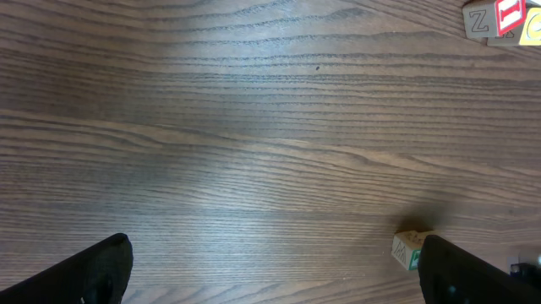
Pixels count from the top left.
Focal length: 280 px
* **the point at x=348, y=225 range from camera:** 30cm
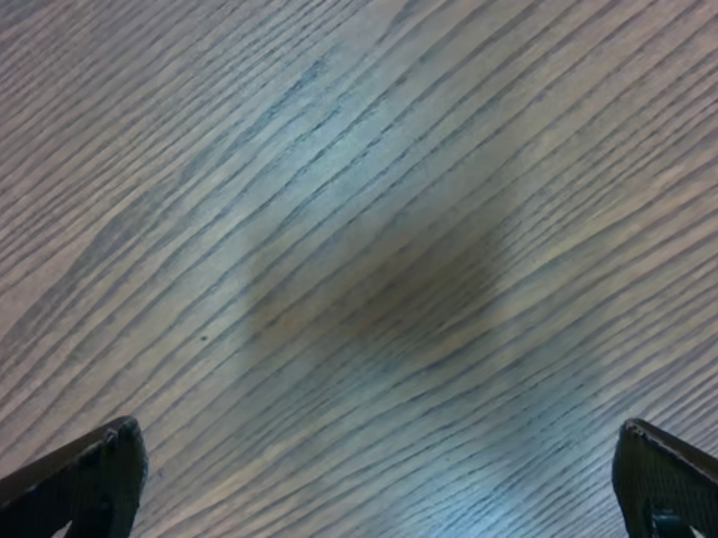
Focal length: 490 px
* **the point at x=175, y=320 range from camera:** 21cm
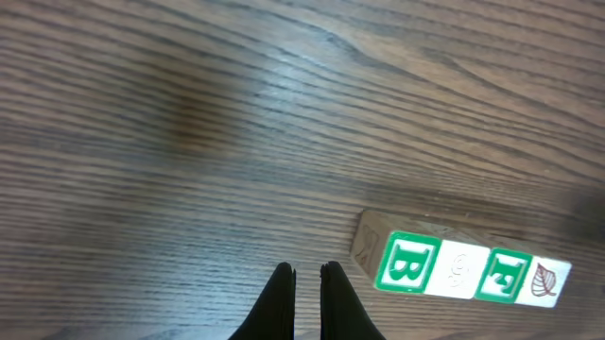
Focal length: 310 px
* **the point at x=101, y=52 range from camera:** 12cm
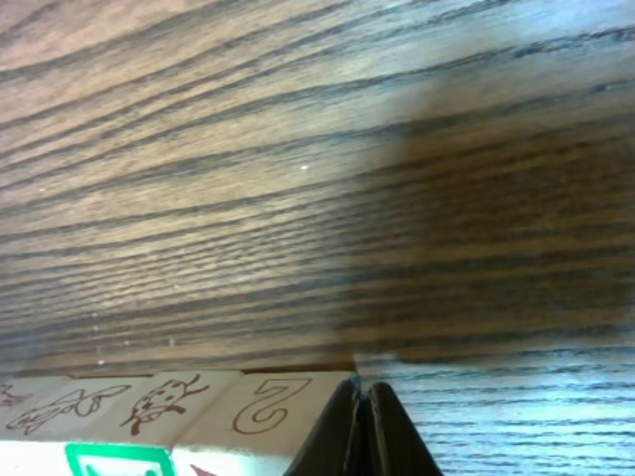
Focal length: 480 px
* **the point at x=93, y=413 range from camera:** 12cm
